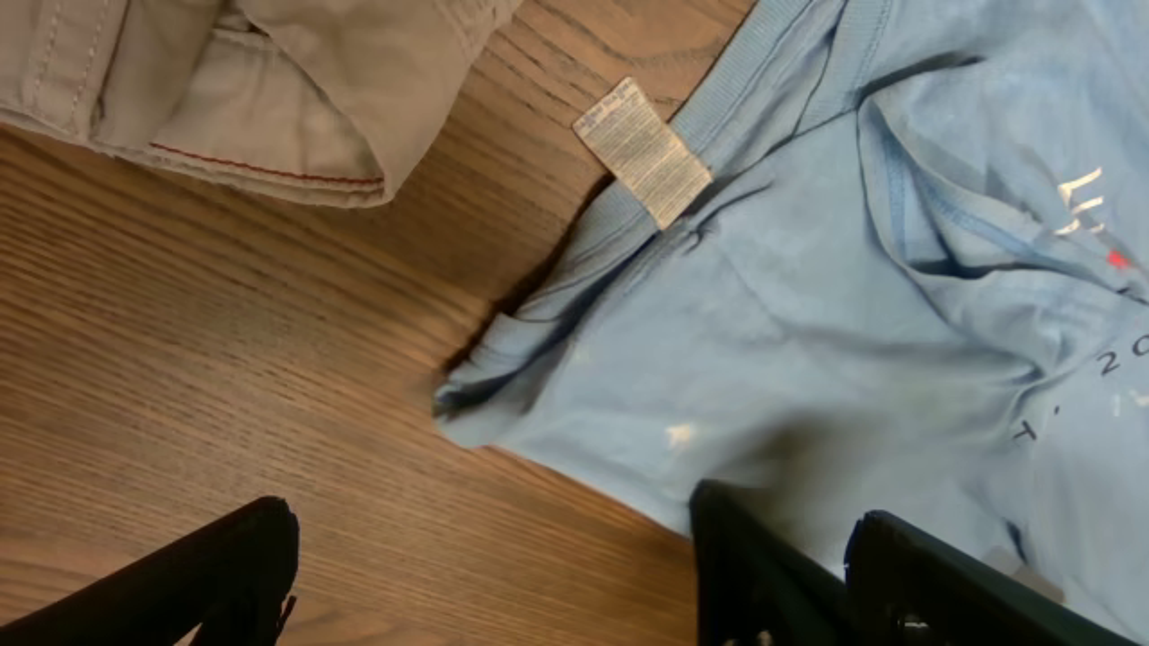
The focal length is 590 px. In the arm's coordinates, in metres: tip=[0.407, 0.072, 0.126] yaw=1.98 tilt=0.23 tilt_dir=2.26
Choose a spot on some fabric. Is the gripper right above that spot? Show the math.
Fabric: at (859, 347)
Going straight down, the gripper lands at: (497, 280)
Error right in the picture ≈ 0.154 m
Error up in the picture ≈ -0.037 m
Picture right, in the arm's axes = (cos(yaw), sin(yaw)) = (cos(1.98), sin(1.98)) = (-0.398, 0.917)
Picture up, in the arm's axes = (-sin(yaw), cos(yaw)) = (-0.917, -0.398)
Move = error right × picture right + error up × picture up = 0.154 × (-0.398, 0.917) + (-0.037) × (-0.917, -0.398) = (-0.027, 0.156) m
Goal = tip + move = (0.407, 0.072) + (-0.027, 0.156) = (0.380, 0.228) m
Distance to move = √((-0.027)² + 0.156²) = 0.158 m
Lined up (within 0.02 m)? 0.158 ≥ 0.02, so no
